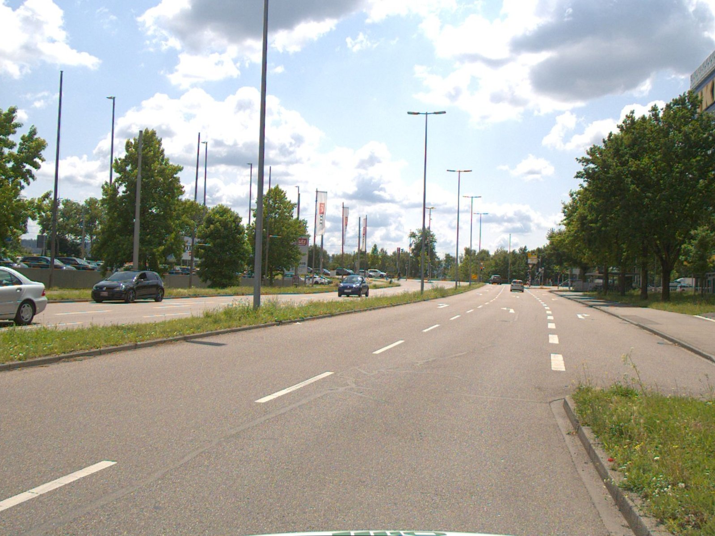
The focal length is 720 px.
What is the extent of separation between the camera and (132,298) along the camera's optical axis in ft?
106

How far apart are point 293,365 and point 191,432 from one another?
4.98m

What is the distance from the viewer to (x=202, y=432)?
22.1ft

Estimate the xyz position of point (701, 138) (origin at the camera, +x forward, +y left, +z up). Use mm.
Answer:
(52731, -25036, 8998)

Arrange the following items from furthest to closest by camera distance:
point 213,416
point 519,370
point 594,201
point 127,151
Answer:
point 594,201 > point 127,151 > point 519,370 > point 213,416

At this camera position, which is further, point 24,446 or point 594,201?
point 594,201

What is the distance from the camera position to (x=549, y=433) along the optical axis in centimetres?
758

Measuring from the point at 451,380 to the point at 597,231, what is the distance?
2235 inches

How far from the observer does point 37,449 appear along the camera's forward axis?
228 inches

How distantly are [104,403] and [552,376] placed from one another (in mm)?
7425

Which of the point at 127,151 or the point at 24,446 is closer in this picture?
the point at 24,446

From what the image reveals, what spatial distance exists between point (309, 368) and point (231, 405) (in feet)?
11.3

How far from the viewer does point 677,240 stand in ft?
189

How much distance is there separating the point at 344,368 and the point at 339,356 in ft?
5.05

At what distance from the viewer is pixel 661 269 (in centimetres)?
5690

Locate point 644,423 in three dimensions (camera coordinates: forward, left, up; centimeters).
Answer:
(699, -276, -143)

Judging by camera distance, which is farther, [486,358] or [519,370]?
[486,358]

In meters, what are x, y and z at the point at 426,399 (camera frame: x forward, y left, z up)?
(9.28, -0.88, -1.62)

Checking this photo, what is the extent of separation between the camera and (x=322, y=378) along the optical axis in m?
10.5

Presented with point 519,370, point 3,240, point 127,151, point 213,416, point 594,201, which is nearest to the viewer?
point 213,416

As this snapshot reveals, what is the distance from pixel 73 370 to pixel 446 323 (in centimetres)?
1526

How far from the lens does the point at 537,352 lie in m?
15.8

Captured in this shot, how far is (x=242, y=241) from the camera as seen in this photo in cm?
6215
